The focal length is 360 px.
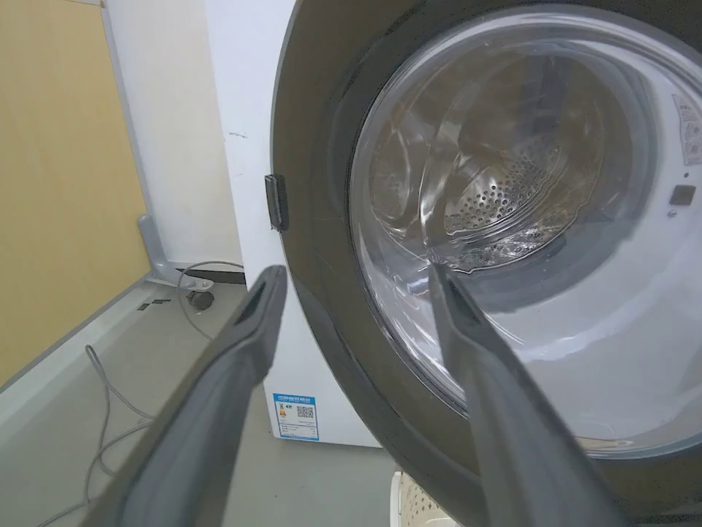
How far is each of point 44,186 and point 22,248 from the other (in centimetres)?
13.8

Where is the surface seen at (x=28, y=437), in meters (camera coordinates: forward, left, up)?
(0.693, 0.626, -0.338)

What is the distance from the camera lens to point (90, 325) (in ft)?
2.98

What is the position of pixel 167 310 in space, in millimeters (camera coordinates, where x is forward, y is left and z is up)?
(1054, 532, -137)

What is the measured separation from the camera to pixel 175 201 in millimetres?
1051

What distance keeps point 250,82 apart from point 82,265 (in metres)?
0.76

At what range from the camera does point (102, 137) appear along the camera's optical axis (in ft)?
2.88

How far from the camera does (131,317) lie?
40.52 inches

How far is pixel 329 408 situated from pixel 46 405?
0.65 meters

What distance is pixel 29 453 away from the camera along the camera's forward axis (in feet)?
2.17

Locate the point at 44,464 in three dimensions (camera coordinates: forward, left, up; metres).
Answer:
(0.644, 0.554, -0.363)

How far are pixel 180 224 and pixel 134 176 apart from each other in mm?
176

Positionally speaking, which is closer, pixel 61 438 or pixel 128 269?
pixel 61 438

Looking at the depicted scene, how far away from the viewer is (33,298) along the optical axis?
2.479ft

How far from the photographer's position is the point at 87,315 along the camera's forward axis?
0.89m

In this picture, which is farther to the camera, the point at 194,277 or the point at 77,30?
the point at 194,277

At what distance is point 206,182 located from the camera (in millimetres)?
1011

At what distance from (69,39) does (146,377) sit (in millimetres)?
766

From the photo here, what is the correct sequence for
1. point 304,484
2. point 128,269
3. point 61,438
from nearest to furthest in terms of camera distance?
1. point 304,484
2. point 61,438
3. point 128,269

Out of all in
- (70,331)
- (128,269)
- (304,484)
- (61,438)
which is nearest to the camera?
(304,484)

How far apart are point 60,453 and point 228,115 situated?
70.9cm

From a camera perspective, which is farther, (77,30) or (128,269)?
(128,269)

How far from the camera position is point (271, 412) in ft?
1.99
